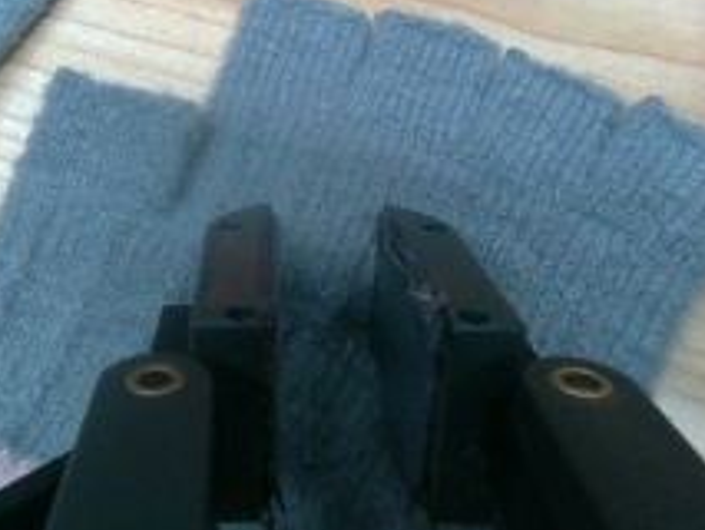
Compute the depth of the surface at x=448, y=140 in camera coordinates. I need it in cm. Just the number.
11.9
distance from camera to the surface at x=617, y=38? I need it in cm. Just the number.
14.6
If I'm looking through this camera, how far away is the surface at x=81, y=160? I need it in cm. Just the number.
12.7
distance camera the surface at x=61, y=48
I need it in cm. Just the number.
14.0
